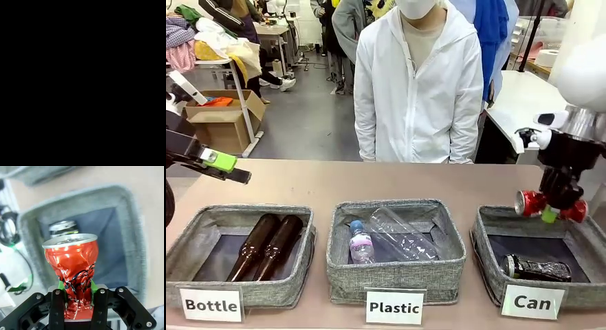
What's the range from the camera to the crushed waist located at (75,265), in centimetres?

10.4

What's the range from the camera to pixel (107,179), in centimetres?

23.9

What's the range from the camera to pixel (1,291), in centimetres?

35.5

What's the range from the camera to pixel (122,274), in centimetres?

29.8

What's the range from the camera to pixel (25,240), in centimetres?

23.3

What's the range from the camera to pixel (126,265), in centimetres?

28.9

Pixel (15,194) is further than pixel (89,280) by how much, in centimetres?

17.4

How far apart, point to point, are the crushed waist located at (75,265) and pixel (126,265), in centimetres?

21.8

